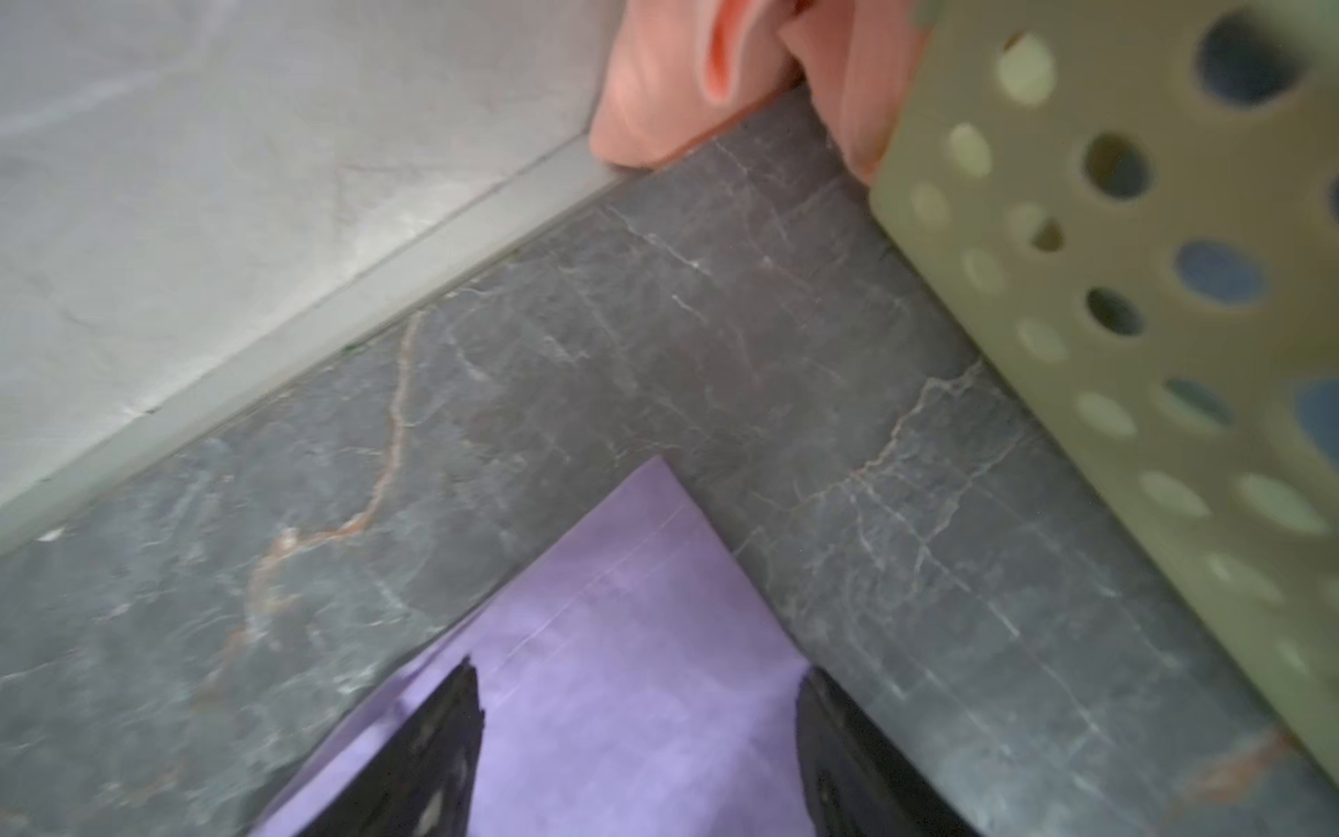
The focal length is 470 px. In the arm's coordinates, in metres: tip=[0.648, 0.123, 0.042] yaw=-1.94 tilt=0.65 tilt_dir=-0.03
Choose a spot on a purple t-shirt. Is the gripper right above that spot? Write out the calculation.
Purple t-shirt: pixel (616, 616)
Where the gripper would land: (657, 650)
Offset right in the picture ≈ -0.010 m
Offset up in the picture ≈ 0.008 m
Picture right, in the arm's axes = (cos(yaw), sin(yaw)) = (cos(-1.94), sin(-1.94)) = (-0.361, -0.933)
Picture up, in the arm's axes = (-sin(yaw), cos(yaw)) = (0.933, -0.361)
Move = offset right * picture right + offset up * picture up = -0.010 * (-0.361, -0.933) + 0.008 * (0.933, -0.361) = (0.011, 0.006) m
Goal = tip + move = (0.648, 0.123) + (0.011, 0.006) = (0.659, 0.129) m
Distance to move = sqrt(0.011^2 + 0.006^2) = 0.013 m
Lined up (within 0.02 m)? 0.013 < 0.02, so yes
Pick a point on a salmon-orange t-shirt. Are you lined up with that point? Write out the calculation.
Salmon-orange t-shirt: pixel (667, 73)
Where the gripper would land: (657, 650)
Offset right in the picture ≈ 0.007 m
Offset up in the picture ≈ 0.135 m
Picture right, in the arm's axes = (cos(yaw), sin(yaw)) = (cos(-1.94), sin(-1.94)) = (-0.361, -0.933)
Picture up, in the arm's axes = (-sin(yaw), cos(yaw)) = (0.933, -0.361)
Move = offset right * picture right + offset up * picture up = 0.007 * (-0.361, -0.933) + 0.135 * (0.933, -0.361) = (0.123, -0.055) m
Goal = tip + move = (0.648, 0.123) + (0.123, -0.055) = (0.771, 0.068) m
Distance to move = sqrt(0.123^2 + (-0.055)^2) = 0.135 m
Lined up (within 0.02 m)? 0.135 >= 0.02, so no
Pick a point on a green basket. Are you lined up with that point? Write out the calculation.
Green basket: pixel (1123, 289)
Where the gripper would land: (657, 650)
Offset right in the picture ≈ 0.073 m
Offset up in the picture ≈ 0.060 m
Picture right, in the arm's axes = (cos(yaw), sin(yaw)) = (cos(-1.94), sin(-1.94)) = (-0.361, -0.933)
Picture up, in the arm's axes = (-sin(yaw), cos(yaw)) = (0.933, -0.361)
Move = offset right * picture right + offset up * picture up = 0.073 * (-0.361, -0.933) + 0.060 * (0.933, -0.361) = (0.030, -0.090) m
Goal = tip + move = (0.648, 0.123) + (0.030, -0.090) = (0.678, 0.033) m
Distance to move = sqrt(0.030^2 + (-0.090)^2) = 0.095 m
Lined up (within 0.02 m)? 0.095 >= 0.02, so no
